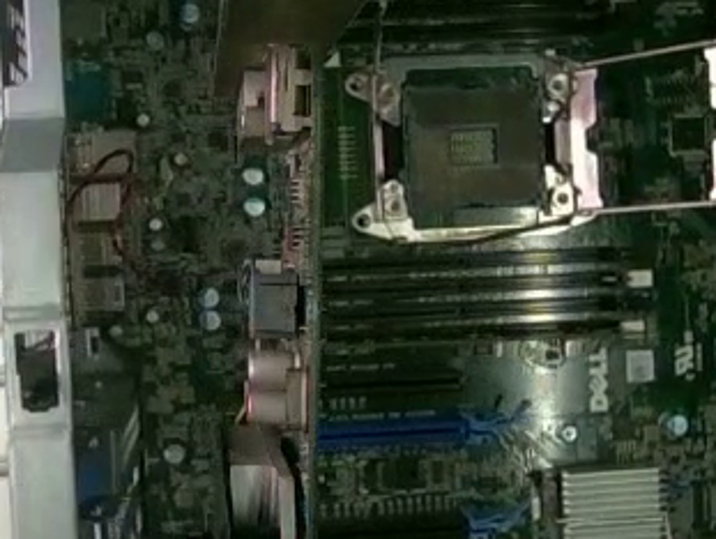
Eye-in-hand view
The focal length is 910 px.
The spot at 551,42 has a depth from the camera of 39.0 centimeters.
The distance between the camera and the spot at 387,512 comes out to 38.2 centimeters.
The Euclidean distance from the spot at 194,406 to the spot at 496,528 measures 13.5 centimeters.
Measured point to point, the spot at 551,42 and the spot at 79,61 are 19.4 centimeters apart.
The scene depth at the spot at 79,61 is 35.6 centimeters.
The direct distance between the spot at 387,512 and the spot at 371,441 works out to 3.2 centimeters.
